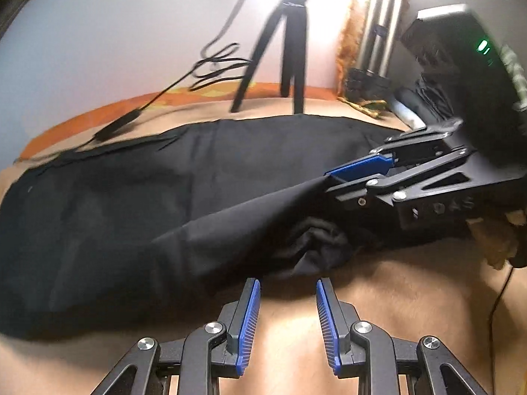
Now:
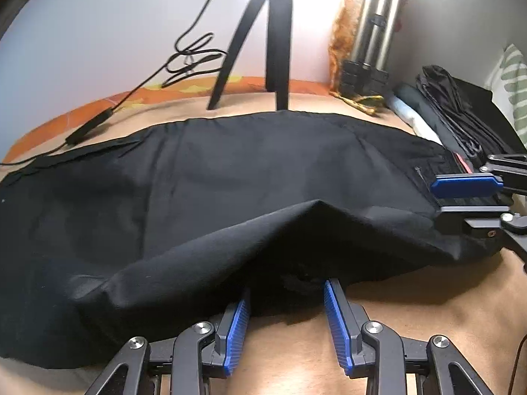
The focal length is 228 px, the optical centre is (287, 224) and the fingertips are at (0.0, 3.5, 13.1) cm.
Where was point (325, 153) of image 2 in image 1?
[339, 150]
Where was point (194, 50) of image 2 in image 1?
[221, 57]
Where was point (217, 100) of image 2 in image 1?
[239, 104]
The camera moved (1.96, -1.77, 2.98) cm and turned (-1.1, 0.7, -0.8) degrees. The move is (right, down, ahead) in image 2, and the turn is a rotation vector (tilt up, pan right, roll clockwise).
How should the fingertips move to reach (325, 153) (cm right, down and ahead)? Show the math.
Same point in image 1: (339, 150)
Lens distortion: too large to triangulate
Estimated depth ≈ 20.7 cm
Right of the camera ≈ 3.6 cm
Down from the camera ≈ -6.8 cm
Offset = (right, down, depth) − fingertips = (3.6, -6.8, 20.7) − (0.0, 3.5, 13.1) = (3.6, -10.3, 7.6) cm
Would the fingertips close on that exact spot? no
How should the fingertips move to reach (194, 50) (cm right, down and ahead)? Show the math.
Same point in image 1: (221, 57)
Lens distortion: too large to triangulate
Estimated depth ≈ 16.9 cm
Right of the camera ≈ -9.6 cm
Down from the camera ≈ -18.0 cm
Offset = (right, down, depth) − fingertips = (-9.6, -18.0, 16.9) − (0.0, 3.5, 13.1) = (-9.6, -21.5, 3.8) cm
Would the fingertips close on that exact spot? no
